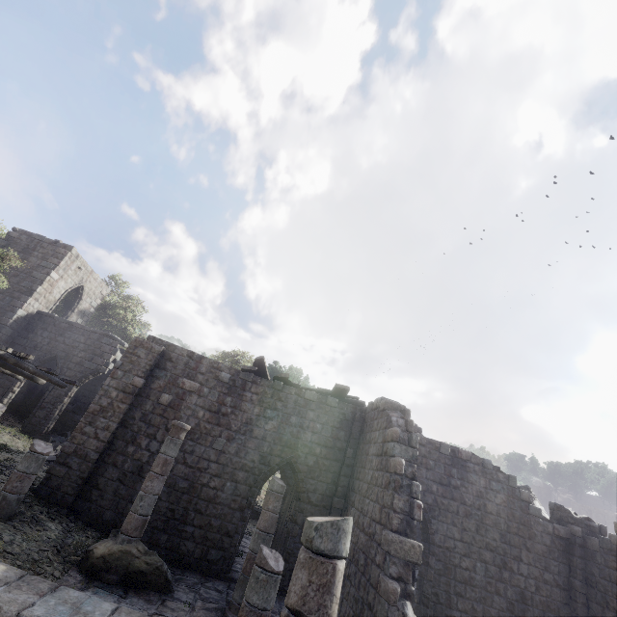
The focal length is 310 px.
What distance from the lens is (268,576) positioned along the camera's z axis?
5.59 metres

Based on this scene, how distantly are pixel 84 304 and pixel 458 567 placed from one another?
2794 centimetres

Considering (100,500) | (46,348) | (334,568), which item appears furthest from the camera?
(46,348)

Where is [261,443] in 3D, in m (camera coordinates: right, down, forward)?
(-1.89, 5.47, 12.46)

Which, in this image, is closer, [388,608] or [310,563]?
[310,563]

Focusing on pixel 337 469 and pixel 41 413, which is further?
pixel 41 413

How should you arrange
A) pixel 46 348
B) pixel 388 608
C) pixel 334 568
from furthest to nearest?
pixel 46 348
pixel 388 608
pixel 334 568

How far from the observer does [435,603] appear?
11.1 metres

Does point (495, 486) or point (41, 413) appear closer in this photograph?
point (495, 486)

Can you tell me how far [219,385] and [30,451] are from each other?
6080 mm

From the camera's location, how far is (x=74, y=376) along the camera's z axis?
60.9 ft

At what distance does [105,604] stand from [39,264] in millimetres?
21277

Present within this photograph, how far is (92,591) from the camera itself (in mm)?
7145

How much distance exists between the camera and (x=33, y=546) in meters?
7.79

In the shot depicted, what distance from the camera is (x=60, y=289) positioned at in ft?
69.4

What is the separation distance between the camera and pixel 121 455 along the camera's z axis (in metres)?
11.5

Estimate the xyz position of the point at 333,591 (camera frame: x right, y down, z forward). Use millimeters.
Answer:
(237, 2725, 2971)

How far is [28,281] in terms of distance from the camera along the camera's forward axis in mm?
19531

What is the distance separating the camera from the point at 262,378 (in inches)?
537

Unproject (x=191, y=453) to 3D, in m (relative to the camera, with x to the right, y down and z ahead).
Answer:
(-4.52, 5.60, 11.91)

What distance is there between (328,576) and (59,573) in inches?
325

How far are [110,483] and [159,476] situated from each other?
12.8 ft

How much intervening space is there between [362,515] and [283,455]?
409cm
